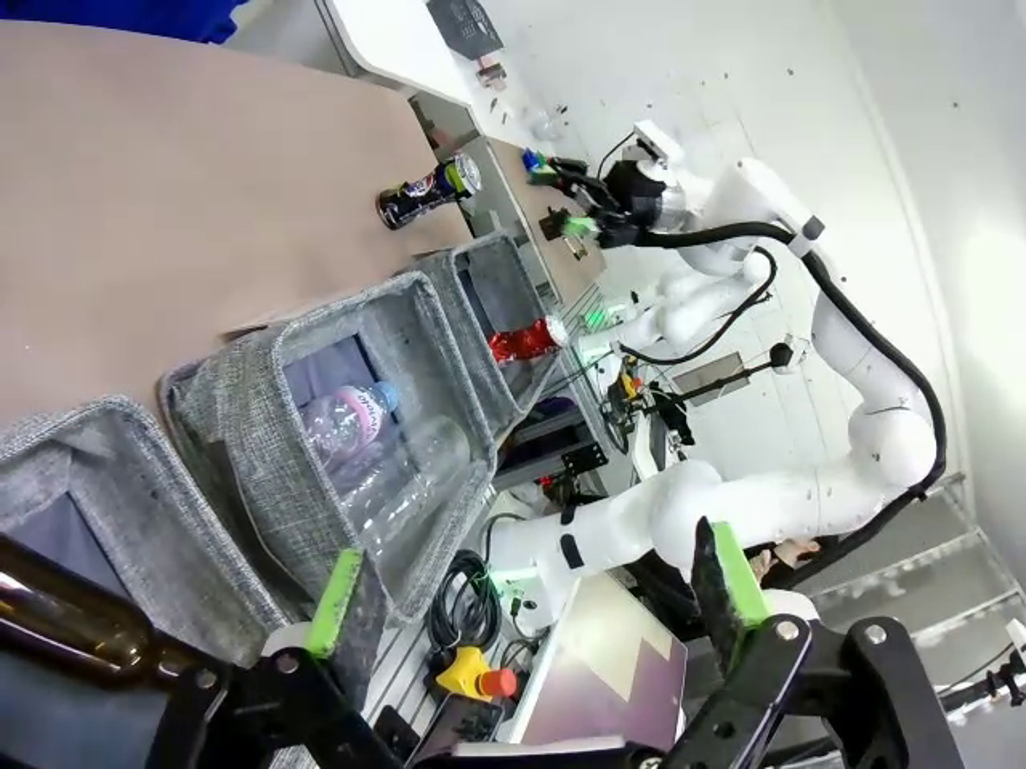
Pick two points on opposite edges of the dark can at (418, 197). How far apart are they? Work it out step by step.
Physical span ≈ 13.9 cm
Edges: (380, 217), (476, 169)
Apparent span = √((476 - 380)² + (217 - 169)²) = 107 px
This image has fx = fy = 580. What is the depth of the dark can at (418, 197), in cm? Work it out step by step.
Depth = focal length × physical span / apparent span = 580 × 13.9 / 107 = 75.3 cm
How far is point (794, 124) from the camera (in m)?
2.79
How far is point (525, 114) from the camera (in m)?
2.35
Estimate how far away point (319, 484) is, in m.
0.33
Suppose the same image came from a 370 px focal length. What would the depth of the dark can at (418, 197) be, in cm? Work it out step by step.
Depth = focal length × physical span / apparent span = 370 × 13.9 / 107 = 48.1 cm
